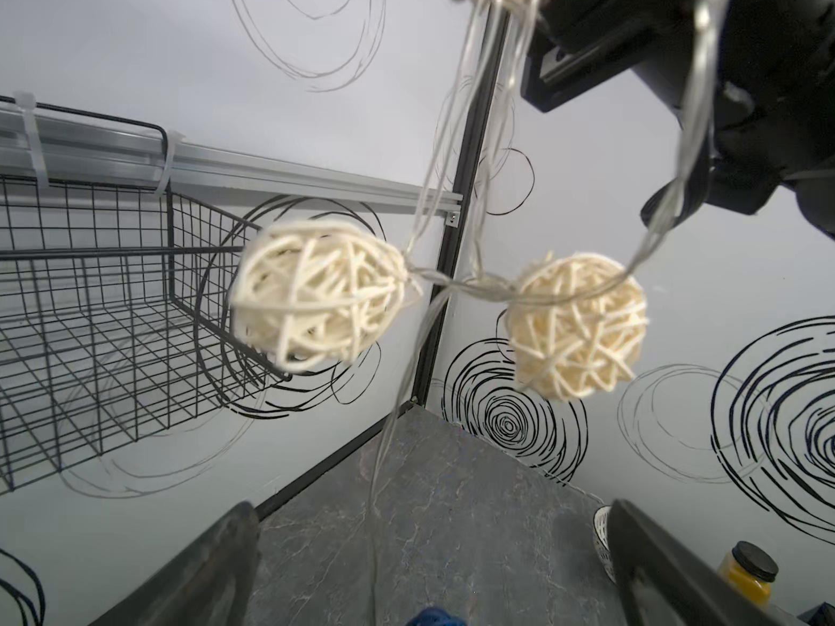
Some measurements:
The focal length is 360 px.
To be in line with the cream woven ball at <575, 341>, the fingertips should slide 3.1 cm right.
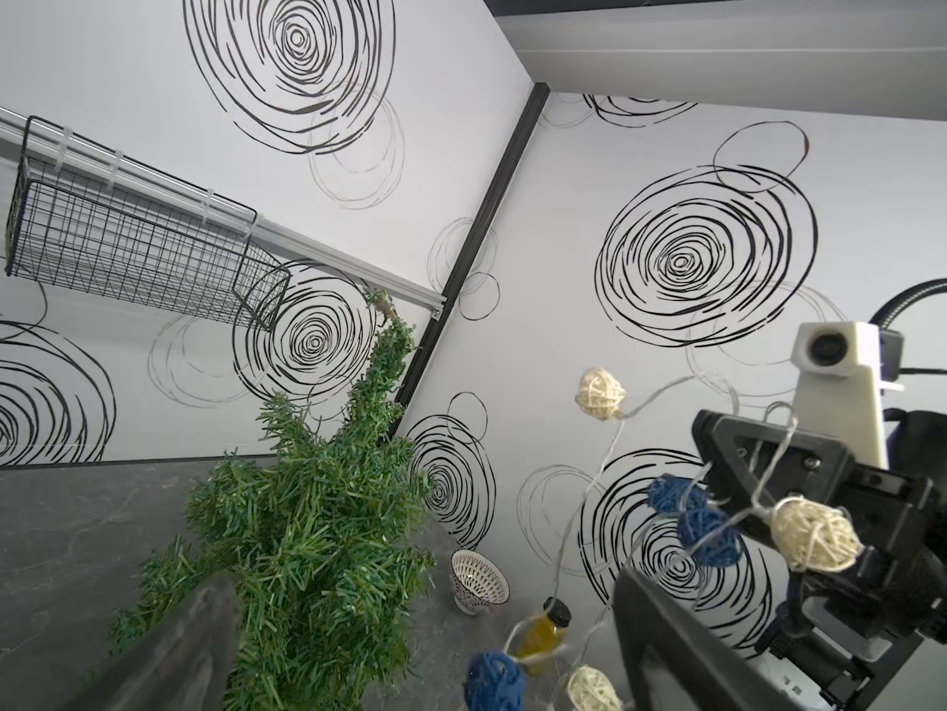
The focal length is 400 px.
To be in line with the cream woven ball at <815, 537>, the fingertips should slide 19.8 cm right.
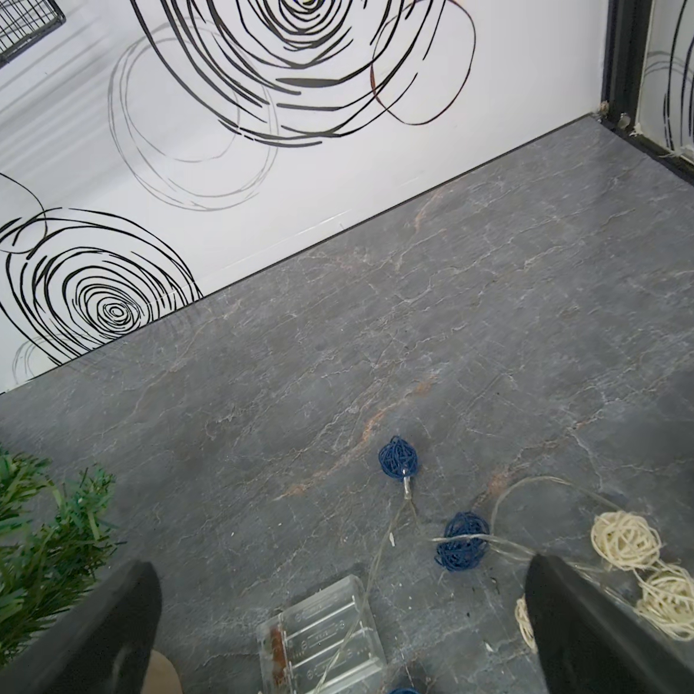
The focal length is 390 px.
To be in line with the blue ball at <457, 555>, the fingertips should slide 7.3 cm right.
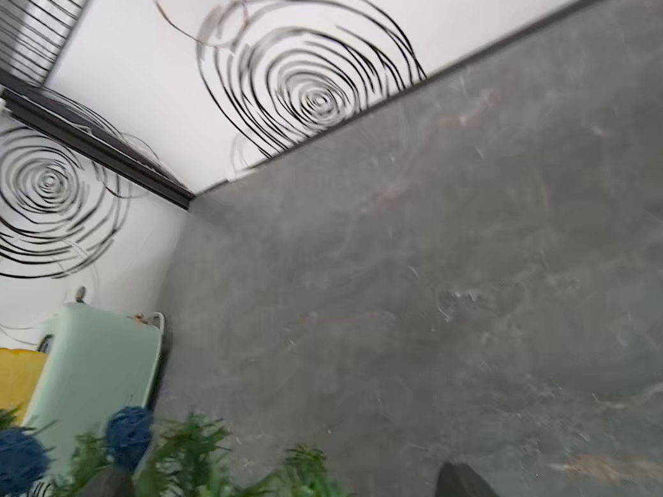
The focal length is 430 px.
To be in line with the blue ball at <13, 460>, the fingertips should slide 12.7 cm left.
